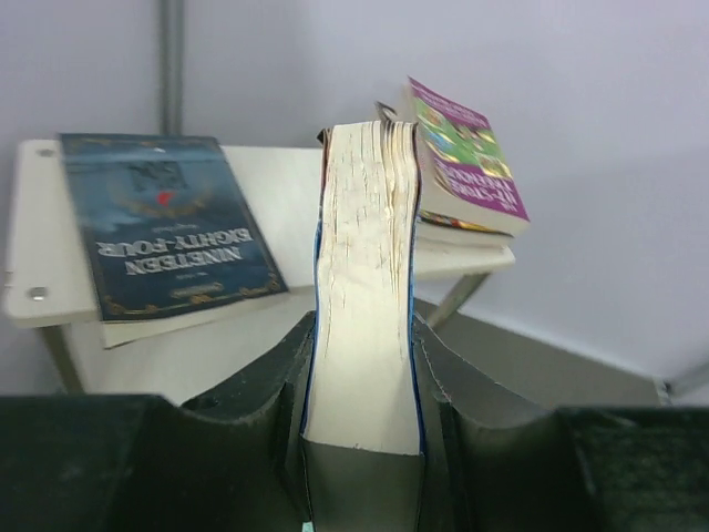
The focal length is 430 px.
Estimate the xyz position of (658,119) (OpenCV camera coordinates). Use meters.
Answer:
(0.418, -0.207, 0.599)

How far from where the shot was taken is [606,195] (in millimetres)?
695

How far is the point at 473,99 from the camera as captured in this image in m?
0.61

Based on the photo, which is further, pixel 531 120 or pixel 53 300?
pixel 531 120

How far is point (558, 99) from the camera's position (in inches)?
23.60

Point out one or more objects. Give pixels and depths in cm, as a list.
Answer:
- dark blue book [167, 222]: 37.4 cm

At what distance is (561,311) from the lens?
90.8 cm

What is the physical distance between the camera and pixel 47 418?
34mm

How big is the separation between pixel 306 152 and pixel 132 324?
30.4 centimetres

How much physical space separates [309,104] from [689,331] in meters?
0.89

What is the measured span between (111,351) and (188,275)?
12.97 inches

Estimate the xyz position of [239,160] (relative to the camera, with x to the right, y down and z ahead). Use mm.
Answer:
(-135, -119, 484)

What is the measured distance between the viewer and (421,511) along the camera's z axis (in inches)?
4.15

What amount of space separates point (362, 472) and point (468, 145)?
46.4 centimetres

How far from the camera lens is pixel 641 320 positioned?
89.6cm

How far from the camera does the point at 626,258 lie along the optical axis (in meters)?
0.78

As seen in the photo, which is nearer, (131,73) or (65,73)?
(65,73)

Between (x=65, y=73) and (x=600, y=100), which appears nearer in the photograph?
(x=65, y=73)
